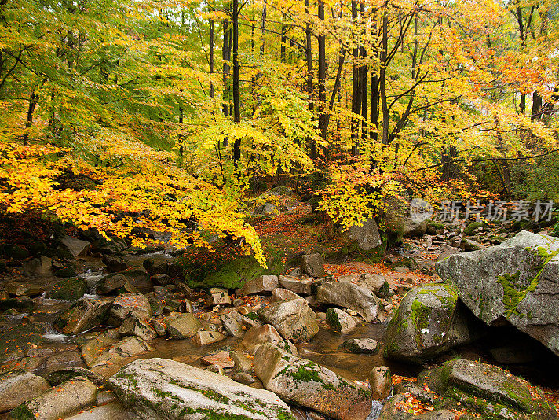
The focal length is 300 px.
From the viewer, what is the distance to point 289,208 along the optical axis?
18.3 meters

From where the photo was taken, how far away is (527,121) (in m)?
10.5

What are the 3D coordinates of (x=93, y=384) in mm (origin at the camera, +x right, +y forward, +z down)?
(-2890, 4537, 2690)

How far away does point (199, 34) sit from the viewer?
17262mm

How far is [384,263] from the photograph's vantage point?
41.0ft

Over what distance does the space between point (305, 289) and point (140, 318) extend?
4719 mm

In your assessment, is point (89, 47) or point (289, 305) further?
point (89, 47)

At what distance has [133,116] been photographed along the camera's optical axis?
10053mm

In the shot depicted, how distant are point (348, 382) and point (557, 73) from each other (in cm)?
1791

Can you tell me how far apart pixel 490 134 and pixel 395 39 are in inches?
306

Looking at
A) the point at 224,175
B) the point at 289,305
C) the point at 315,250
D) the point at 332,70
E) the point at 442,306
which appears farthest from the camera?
the point at 332,70

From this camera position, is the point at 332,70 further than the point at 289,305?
Yes

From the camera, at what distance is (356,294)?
28.3 ft

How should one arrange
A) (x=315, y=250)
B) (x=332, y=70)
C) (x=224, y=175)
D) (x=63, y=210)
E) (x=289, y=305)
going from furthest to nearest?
(x=332, y=70)
(x=315, y=250)
(x=224, y=175)
(x=289, y=305)
(x=63, y=210)

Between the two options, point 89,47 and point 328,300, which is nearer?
point 328,300

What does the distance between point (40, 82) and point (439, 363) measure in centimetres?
1186

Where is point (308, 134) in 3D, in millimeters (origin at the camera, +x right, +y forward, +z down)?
(881, 9354, -2362)

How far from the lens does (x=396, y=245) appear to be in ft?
45.6

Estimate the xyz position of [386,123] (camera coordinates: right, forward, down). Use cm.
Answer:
(492, 1396, -397)

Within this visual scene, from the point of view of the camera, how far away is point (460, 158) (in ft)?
53.2

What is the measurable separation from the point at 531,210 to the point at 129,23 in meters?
19.0

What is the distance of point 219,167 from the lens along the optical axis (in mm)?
9854

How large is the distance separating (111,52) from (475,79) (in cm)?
1368
